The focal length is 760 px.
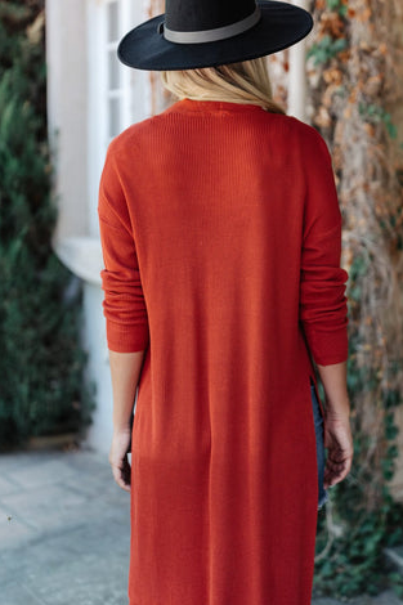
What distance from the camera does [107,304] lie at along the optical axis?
65.0 inches

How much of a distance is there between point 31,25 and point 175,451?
3.89 metres

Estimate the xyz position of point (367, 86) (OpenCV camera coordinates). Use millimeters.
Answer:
(627, -813, 2846)

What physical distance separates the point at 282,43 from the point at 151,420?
0.81m

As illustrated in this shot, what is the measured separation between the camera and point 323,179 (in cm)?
153

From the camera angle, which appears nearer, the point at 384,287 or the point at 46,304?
the point at 384,287

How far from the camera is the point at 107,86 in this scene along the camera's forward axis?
15.0 feet

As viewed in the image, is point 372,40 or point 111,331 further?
point 372,40

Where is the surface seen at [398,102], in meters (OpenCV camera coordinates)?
(0.79, -0.80, 3.01)

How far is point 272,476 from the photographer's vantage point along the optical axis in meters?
1.54

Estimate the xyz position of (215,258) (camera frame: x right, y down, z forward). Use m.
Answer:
(0.03, -0.09, 1.50)

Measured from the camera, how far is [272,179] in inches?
58.3

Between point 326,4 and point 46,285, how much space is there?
248 centimetres

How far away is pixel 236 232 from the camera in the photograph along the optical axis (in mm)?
1490

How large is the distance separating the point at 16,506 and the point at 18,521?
0.69ft

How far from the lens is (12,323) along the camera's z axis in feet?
14.9

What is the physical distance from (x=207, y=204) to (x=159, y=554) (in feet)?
2.43

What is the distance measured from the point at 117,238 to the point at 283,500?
64cm

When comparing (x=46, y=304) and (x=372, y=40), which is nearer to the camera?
(x=372, y=40)

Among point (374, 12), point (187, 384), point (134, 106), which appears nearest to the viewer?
point (187, 384)

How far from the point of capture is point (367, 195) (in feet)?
9.51

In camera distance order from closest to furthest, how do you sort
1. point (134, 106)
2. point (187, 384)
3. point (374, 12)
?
point (187, 384), point (374, 12), point (134, 106)

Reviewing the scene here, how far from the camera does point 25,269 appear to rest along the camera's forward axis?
455cm
